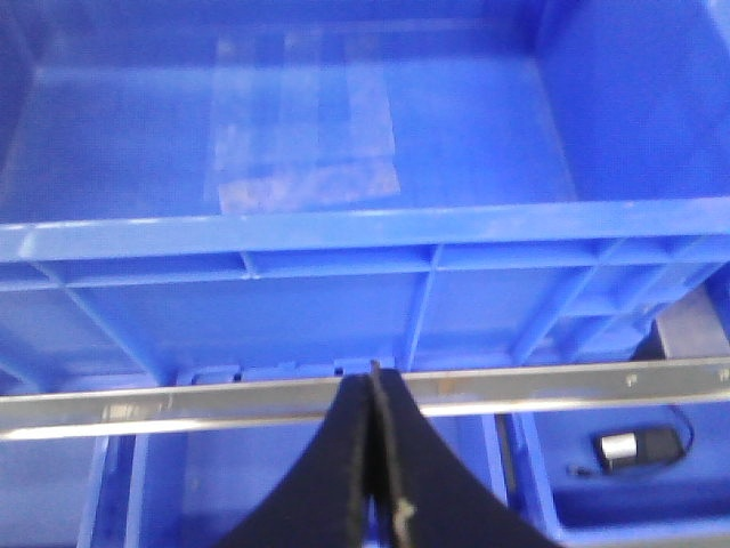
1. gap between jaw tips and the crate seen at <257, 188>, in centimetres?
28.5 centimeters
